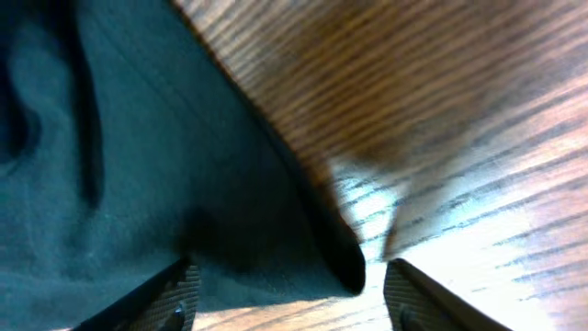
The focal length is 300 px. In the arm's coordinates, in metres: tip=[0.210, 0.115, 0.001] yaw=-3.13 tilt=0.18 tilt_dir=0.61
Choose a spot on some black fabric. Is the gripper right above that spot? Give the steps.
Black fabric: pixel (150, 177)
Spot straight below the gripper: (292, 266)
Error right in the picture ≈ -0.045 m
Error up in the picture ≈ 0.029 m
Picture right, in the arm's axes = (cos(yaw), sin(yaw)) = (cos(-3.13), sin(-3.13)) = (-1.000, -0.012)
Picture up, in the arm's axes = (-sin(yaw), cos(yaw)) = (0.012, -1.000)
Move = error right × picture right + error up × picture up = -0.045 × (-1.000, -0.012) + 0.029 × (0.012, -1.000) = (0.045, -0.028) m
Goal = tip + move = (0.210, 0.115) + (0.045, -0.028) = (0.255, 0.087) m
Distance to move = √(0.045² + (-0.028)²) = 0.053 m
Lined up (within 0.02 m)? 0.053 ≥ 0.02, so no
